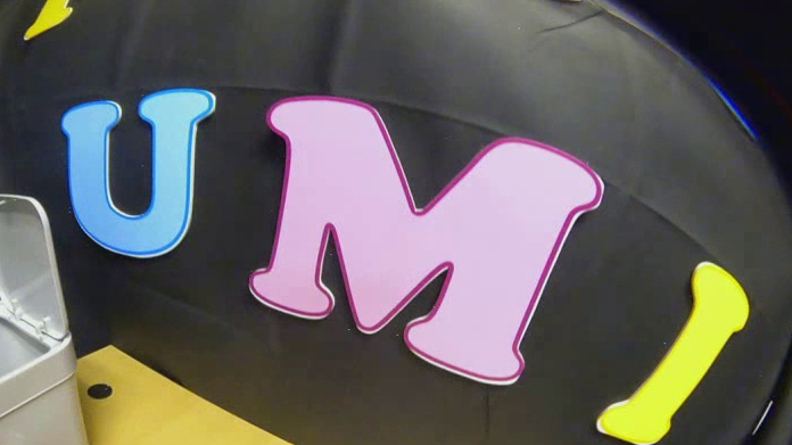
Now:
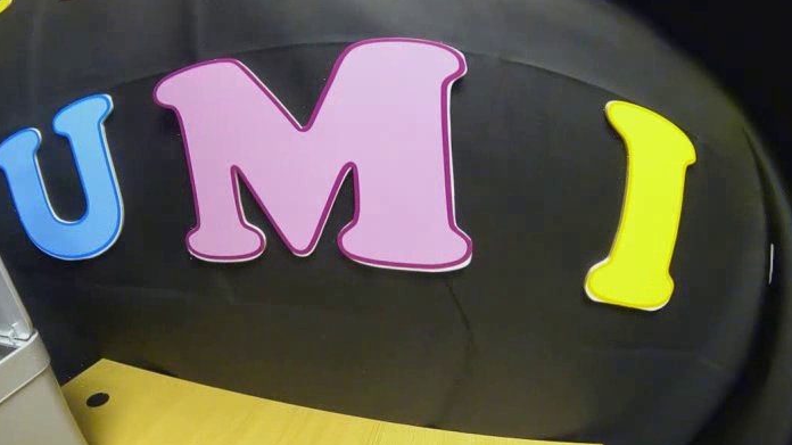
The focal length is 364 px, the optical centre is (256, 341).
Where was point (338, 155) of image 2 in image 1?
[441, 251]
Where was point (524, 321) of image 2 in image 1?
[535, 435]
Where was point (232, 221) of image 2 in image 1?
[307, 276]
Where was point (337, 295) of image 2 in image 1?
[381, 372]
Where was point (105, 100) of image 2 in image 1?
[207, 99]
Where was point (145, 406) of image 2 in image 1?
[149, 411]
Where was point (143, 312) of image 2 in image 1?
[176, 323]
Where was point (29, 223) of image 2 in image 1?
[78, 200]
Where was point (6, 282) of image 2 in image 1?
[52, 275]
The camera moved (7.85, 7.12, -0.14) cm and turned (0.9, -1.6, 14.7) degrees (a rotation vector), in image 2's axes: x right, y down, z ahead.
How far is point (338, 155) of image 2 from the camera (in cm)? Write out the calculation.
Match in image 1: (441, 251)
Lens distortion: too large to triangulate
Estimated depth ≈ 32.2 cm
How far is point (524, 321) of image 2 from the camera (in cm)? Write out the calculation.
Match in image 1: (535, 435)
Lens distortion: too large to triangulate
Estimated depth ≈ 34.2 cm
